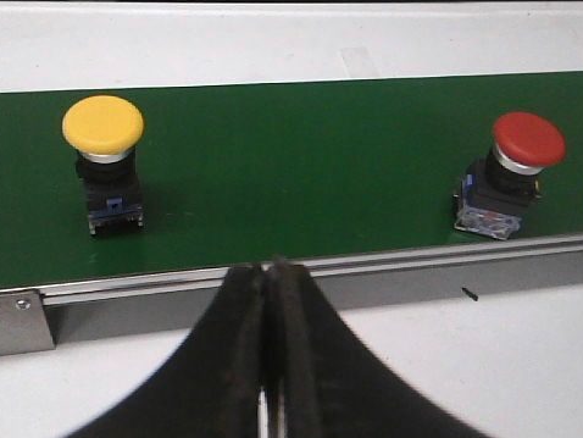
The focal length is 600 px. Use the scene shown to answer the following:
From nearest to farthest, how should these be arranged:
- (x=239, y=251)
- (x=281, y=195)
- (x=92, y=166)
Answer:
1. (x=92, y=166)
2. (x=239, y=251)
3. (x=281, y=195)

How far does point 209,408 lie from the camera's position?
2.79 inches

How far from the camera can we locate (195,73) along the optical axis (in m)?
0.522

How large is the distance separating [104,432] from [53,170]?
31.9 centimetres

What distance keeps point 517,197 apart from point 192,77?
0.979 feet

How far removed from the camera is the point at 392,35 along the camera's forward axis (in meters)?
0.595

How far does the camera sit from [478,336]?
16.22 inches

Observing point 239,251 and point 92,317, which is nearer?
point 239,251

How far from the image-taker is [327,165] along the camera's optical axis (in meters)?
0.392

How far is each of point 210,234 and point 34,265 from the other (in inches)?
3.74

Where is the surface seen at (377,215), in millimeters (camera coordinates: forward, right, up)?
(372, 53, 2)

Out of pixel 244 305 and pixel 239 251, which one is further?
pixel 239 251

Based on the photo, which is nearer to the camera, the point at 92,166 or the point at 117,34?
the point at 92,166

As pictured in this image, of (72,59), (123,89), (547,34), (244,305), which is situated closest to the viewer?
(244,305)

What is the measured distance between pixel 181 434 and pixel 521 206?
31.4cm

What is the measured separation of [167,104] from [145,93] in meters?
0.018

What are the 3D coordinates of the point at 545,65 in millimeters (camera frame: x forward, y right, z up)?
(602, 254, 154)

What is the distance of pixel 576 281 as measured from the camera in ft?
1.478

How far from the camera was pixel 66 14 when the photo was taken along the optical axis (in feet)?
1.774

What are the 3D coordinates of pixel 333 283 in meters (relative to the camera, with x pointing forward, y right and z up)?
(0.420, 0.029, -0.044)

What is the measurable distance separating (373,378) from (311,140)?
1.088 feet

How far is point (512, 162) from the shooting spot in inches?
13.04

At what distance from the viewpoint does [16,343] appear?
345 mm
